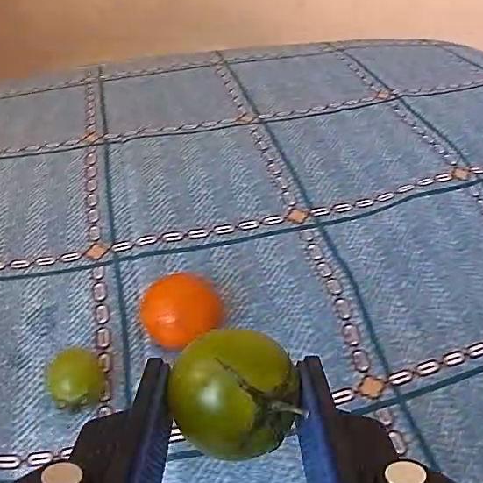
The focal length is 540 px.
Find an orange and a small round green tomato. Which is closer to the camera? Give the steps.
Orange: at (182, 304), depth: about 25.4 cm
Small round green tomato: at (74, 375), depth: about 22.9 cm
Comparison: 22.9 < 25.4
Closer: small round green tomato
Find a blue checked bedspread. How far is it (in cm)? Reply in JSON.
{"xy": [381, 205], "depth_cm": 34.6}
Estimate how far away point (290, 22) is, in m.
1.140
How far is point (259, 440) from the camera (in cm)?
10.8
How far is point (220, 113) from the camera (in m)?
0.446
